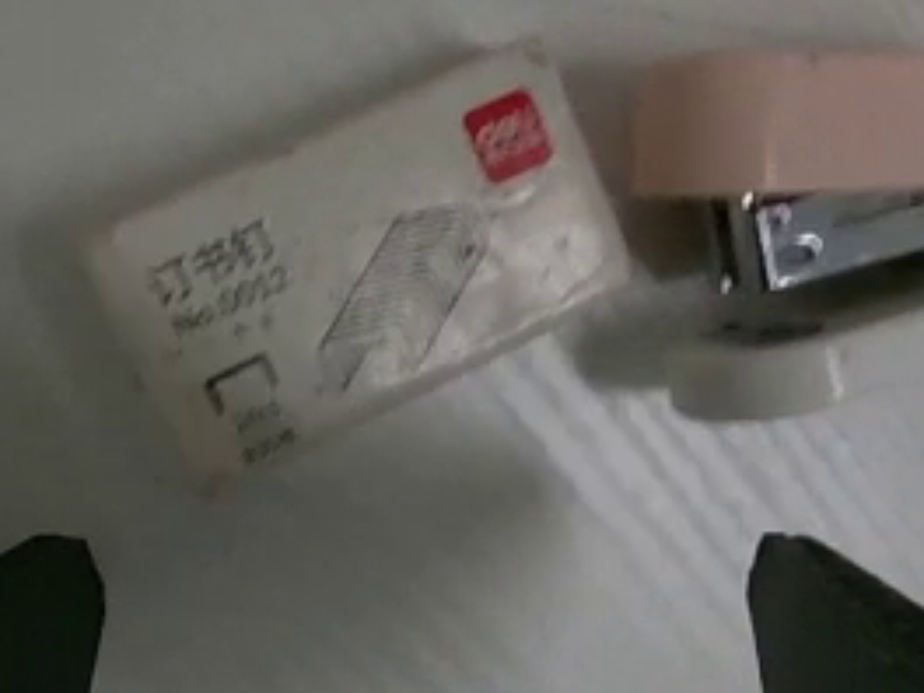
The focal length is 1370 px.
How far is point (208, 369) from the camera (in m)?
0.138
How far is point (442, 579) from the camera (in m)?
0.168
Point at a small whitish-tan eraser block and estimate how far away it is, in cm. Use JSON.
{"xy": [358, 267], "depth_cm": 14.2}
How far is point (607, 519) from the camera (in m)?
0.175
